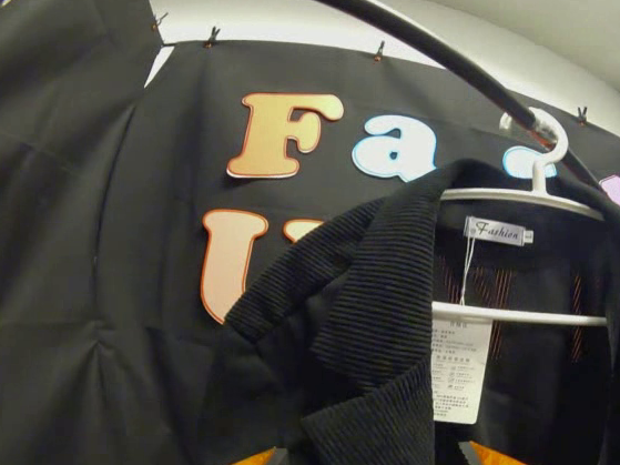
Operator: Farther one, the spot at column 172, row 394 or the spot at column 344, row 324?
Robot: The spot at column 172, row 394.
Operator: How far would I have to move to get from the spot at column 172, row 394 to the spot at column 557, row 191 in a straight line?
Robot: Approximately 0.915 metres.
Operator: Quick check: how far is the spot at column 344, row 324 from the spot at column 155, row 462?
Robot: Approximately 0.928 metres.
